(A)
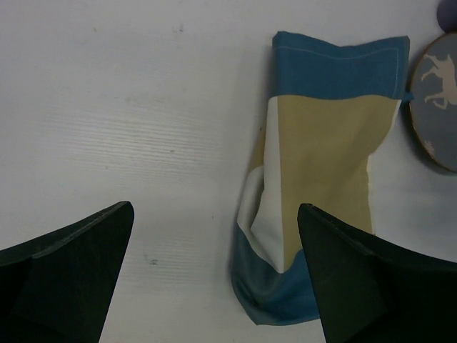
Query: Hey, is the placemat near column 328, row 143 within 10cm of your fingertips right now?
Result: No.
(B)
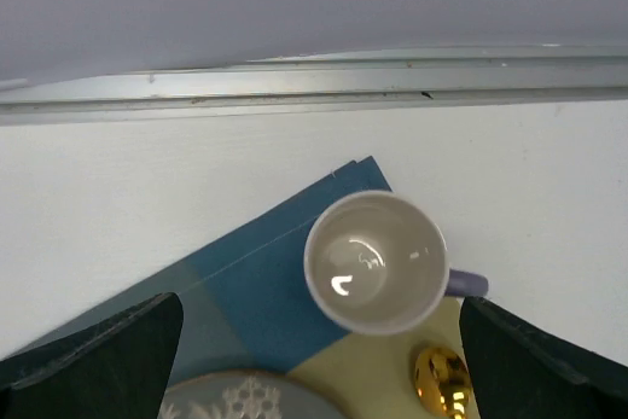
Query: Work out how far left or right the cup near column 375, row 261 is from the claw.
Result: Right by 3.3cm.
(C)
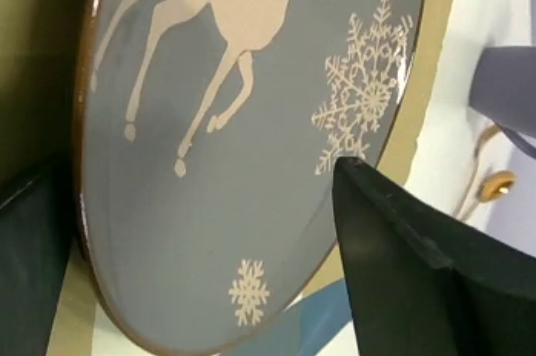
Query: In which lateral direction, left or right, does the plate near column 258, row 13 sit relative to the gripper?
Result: Right.
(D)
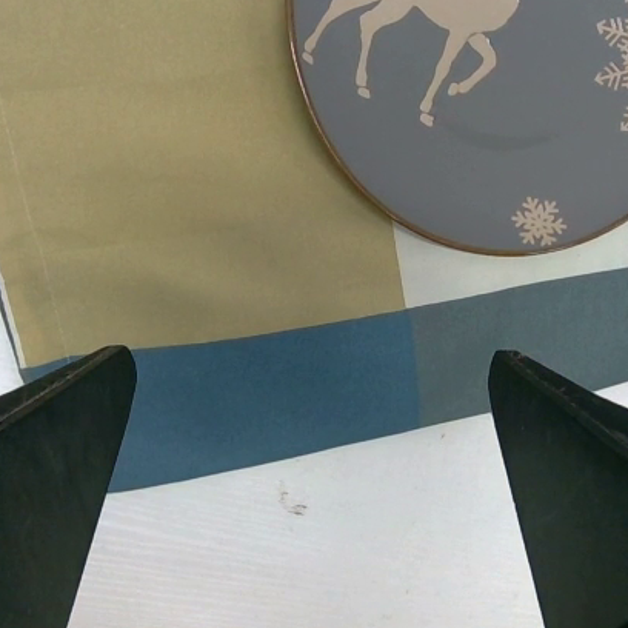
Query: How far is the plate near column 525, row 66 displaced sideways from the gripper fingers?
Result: Right by 9.4cm.
